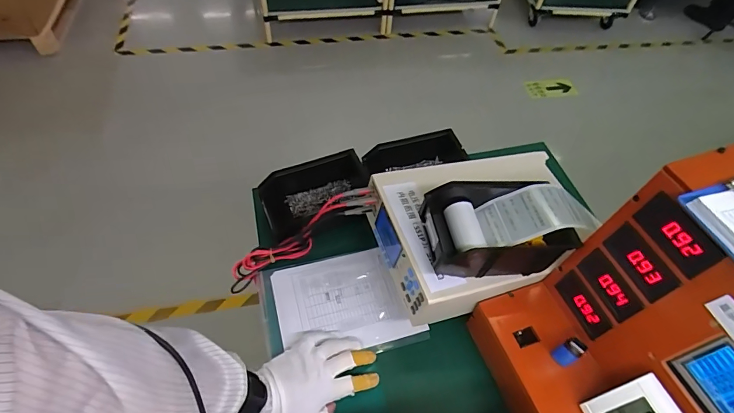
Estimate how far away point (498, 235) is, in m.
0.50
